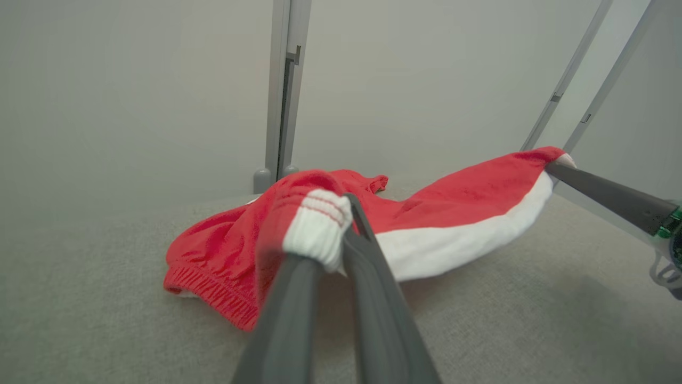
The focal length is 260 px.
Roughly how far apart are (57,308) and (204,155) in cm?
38.7

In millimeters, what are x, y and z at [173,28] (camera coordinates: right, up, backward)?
(-250, 237, -377)

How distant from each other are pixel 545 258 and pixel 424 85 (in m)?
0.49

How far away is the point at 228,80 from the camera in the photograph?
0.45 m

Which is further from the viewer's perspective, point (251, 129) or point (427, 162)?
point (427, 162)

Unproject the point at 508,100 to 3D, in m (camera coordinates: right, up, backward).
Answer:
(0.555, 0.285, -0.850)

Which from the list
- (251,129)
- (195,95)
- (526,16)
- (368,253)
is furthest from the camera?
(526,16)

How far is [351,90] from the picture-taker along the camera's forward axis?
1.879 feet

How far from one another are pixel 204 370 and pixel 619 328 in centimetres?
34.6

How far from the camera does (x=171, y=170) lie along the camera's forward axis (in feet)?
1.61

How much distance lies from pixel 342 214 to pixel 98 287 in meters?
0.20

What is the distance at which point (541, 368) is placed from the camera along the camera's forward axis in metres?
0.18

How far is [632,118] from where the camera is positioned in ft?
2.95

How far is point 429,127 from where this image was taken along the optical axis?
2.458 feet

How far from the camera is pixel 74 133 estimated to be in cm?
38.9

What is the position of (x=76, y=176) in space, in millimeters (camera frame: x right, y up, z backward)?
(-447, 18, -420)

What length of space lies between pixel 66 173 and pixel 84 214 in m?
0.09

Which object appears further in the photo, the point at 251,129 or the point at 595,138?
the point at 595,138

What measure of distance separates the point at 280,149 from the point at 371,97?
0.24m

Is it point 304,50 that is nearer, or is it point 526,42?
point 304,50

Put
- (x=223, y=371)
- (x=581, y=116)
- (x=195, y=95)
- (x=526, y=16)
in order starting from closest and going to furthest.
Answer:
(x=223, y=371) < (x=195, y=95) < (x=526, y=16) < (x=581, y=116)

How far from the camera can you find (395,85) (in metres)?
0.62

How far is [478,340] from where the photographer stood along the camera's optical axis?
187 mm
